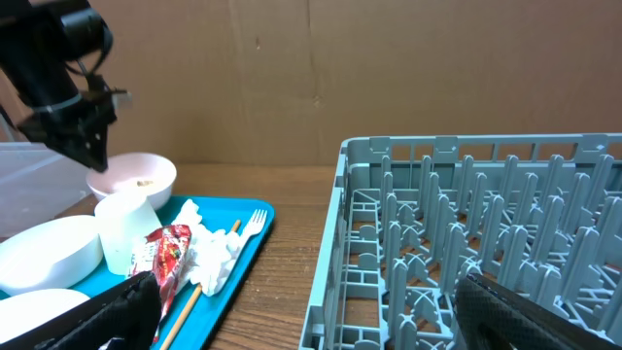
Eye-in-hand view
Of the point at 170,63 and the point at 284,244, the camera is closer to the point at 284,244.
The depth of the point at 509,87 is 51cm.
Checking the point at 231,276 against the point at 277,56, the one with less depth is the point at 231,276.
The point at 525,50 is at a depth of 49cm.
